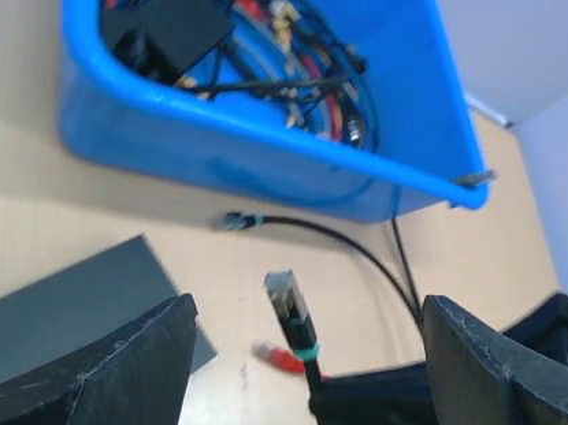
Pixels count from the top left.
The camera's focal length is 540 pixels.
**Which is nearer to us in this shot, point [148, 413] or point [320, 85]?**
point [148, 413]

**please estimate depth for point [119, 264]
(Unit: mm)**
about 353 mm

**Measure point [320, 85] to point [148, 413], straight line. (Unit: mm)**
about 481 mm

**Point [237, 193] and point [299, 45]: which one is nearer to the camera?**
point [237, 193]

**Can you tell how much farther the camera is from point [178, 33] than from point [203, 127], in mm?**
about 109 mm

